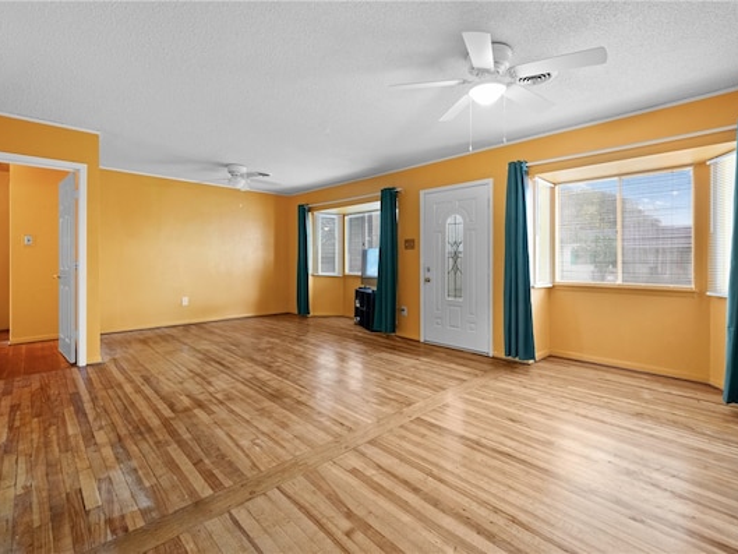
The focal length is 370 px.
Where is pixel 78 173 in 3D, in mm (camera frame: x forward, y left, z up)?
(3793, 3075, 1091)

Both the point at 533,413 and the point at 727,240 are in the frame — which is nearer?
the point at 533,413

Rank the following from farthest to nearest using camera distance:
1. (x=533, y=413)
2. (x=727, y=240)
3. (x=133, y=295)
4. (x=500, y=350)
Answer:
(x=133, y=295), (x=500, y=350), (x=727, y=240), (x=533, y=413)

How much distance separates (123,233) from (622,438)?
21.6 feet

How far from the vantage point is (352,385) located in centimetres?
346

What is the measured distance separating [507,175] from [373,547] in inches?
158

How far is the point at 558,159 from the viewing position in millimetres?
4077

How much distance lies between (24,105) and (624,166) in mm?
5737

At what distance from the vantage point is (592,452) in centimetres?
232

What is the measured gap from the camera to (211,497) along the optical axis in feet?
5.89

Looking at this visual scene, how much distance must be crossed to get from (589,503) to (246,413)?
220 centimetres

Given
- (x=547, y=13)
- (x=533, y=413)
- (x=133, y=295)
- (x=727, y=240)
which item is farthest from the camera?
(x=133, y=295)

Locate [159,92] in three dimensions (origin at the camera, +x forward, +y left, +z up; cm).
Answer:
(300, 174, 152)

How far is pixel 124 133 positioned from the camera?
3.93 meters

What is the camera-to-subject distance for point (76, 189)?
12.6 feet

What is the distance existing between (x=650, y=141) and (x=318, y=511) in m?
4.05

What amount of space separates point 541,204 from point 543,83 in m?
1.83

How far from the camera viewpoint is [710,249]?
3639mm

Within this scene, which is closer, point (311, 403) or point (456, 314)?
point (311, 403)

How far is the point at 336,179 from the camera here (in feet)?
21.0

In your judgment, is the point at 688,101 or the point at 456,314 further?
the point at 456,314

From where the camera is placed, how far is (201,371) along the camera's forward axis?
3789 millimetres

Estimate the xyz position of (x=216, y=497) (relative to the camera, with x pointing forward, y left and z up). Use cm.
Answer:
(180, 75, -108)
